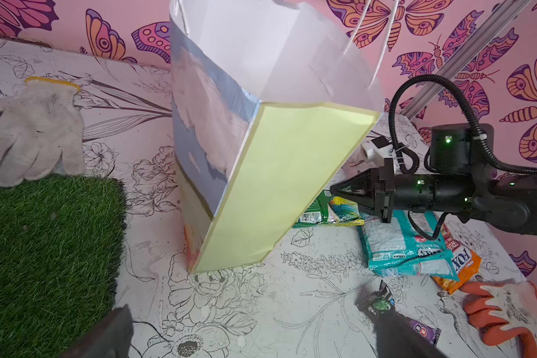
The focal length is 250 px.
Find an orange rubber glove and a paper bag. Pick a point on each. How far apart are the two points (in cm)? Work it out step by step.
Orange rubber glove: at (509, 311), depth ≈ 47.4 cm
Paper bag: at (277, 107), depth ≈ 17.2 cm
Offset in the image plane ≈ 54.9 cm
Depth offset = 47.4 - 17.2 = 30.2 cm
Straight-line distance = √(offset in the image plane² + depth offset²) = √(54.9² + 30.2²) = 62.7 cm
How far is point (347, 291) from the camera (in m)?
0.407
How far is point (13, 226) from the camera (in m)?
0.292
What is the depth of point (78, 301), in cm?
27.5
